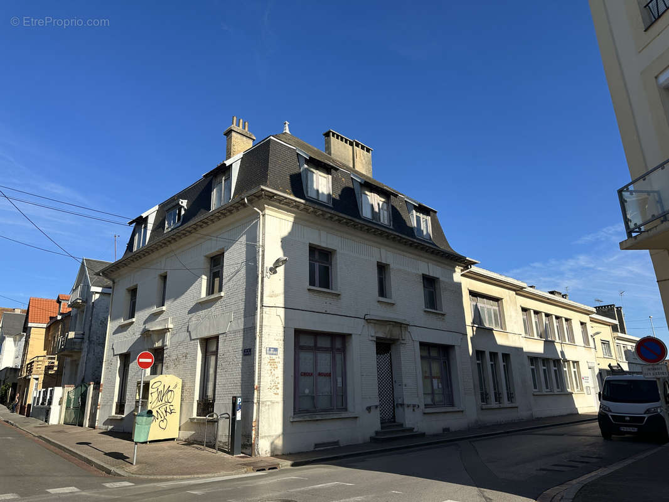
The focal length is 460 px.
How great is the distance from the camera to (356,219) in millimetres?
16312

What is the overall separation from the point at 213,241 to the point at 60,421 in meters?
15.0

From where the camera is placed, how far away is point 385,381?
1661 centimetres

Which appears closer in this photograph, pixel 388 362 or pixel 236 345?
pixel 236 345

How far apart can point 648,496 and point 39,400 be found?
30079 mm

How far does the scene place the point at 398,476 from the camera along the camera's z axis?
8.77 m

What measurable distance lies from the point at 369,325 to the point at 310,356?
269cm

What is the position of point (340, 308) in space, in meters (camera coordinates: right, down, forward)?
(0.20, 1.93, 15.28)

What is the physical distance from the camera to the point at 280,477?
9242 millimetres

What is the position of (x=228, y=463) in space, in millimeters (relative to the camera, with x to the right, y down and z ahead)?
(-2533, 5088, 10906)

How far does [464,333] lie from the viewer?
2047 centimetres

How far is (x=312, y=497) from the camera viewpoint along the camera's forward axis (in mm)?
7051

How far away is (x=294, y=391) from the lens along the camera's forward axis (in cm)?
1353

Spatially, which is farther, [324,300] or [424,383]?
[424,383]

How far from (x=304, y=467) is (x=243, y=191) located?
8.60 metres

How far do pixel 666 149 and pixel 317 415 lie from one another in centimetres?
1075

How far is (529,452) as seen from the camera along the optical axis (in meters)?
11.7

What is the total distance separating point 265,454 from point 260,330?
326 centimetres

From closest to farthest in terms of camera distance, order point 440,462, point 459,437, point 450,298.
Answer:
point 440,462 → point 459,437 → point 450,298

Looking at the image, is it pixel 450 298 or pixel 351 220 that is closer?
pixel 351 220

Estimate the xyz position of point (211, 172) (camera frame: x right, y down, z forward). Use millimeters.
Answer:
(-4500, -2889, 16703)

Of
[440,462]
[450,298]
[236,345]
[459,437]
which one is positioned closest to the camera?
[440,462]

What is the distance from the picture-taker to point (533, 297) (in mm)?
27062
